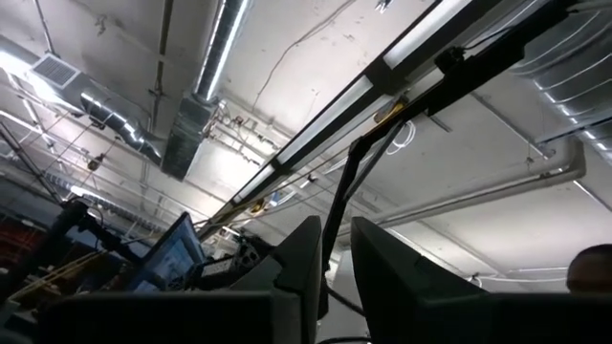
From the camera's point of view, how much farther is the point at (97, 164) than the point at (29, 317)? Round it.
13 ft
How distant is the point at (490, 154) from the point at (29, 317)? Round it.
11 ft
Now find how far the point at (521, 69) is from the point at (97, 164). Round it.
18 ft
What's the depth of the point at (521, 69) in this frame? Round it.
6 ft
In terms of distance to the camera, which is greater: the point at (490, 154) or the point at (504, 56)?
the point at (490, 154)
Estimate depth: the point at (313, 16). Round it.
8 ft
